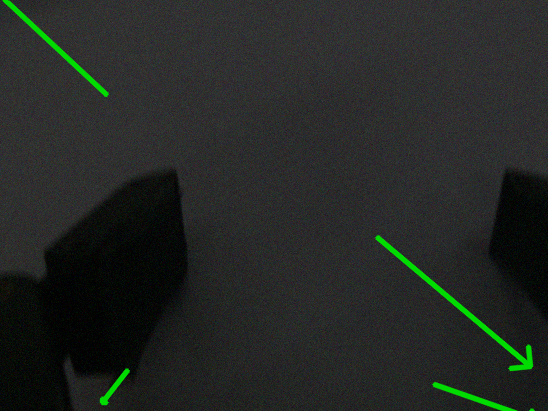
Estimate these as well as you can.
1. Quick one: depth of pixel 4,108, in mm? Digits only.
137
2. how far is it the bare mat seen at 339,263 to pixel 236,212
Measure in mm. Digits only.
31
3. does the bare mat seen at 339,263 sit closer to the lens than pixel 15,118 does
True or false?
True.
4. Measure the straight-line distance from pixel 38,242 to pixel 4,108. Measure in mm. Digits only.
51
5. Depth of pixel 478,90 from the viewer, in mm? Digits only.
123
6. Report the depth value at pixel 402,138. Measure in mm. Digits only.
118
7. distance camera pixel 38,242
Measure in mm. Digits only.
115
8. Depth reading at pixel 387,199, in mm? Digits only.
110
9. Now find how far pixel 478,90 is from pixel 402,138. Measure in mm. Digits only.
32
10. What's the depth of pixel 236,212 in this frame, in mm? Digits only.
113
